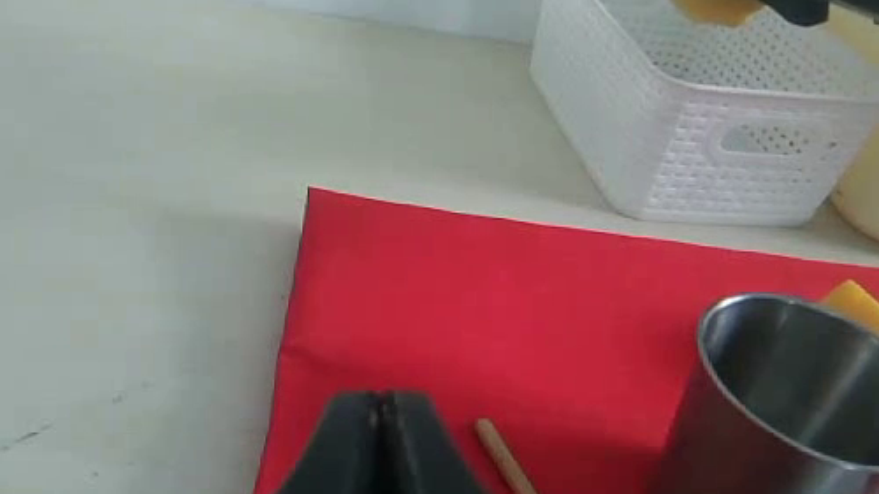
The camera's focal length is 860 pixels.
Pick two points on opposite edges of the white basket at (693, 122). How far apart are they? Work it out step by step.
Real size: about 21.1 cm
Edges: (537, 35), (839, 174)
Apparent size = sqrt((839 - 537)^2 + (174 - 35)^2) = 332 px
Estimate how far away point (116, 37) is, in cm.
58.3
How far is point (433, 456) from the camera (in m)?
0.096
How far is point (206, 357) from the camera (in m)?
0.360
